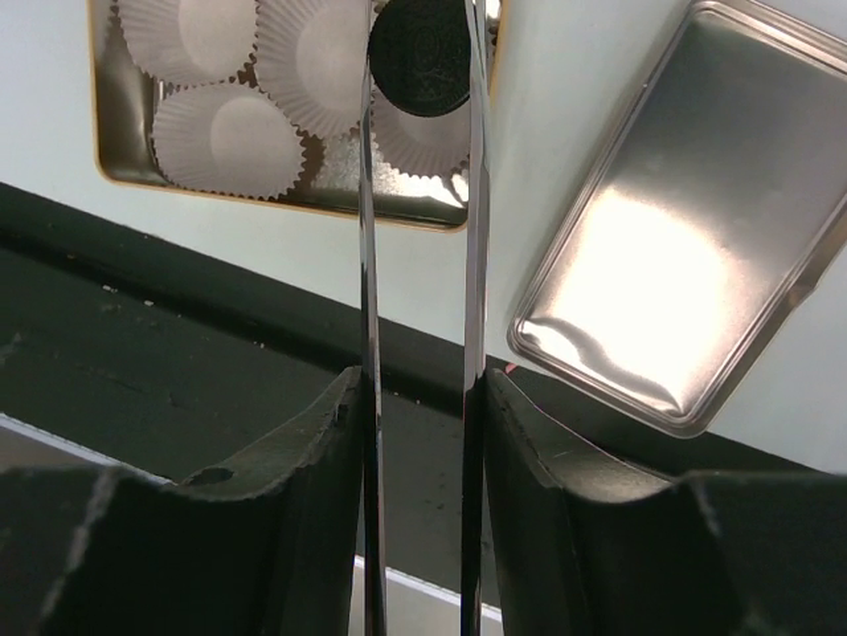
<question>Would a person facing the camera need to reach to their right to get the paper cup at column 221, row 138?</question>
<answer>yes</answer>
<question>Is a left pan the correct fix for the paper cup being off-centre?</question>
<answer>yes</answer>
